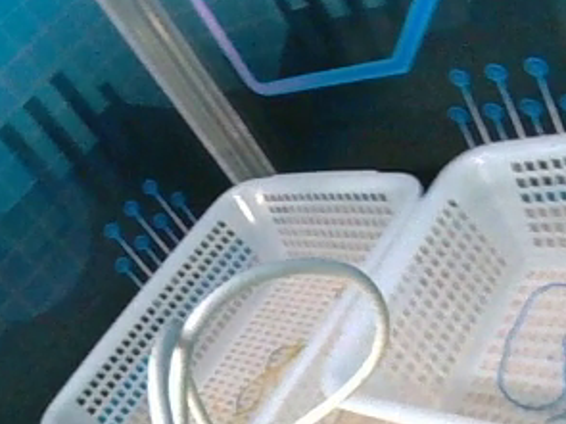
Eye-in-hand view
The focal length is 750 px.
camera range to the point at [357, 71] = 77.1 cm
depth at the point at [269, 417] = 52.7 cm
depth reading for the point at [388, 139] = 81.5 cm
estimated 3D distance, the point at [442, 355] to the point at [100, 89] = 49.3 cm
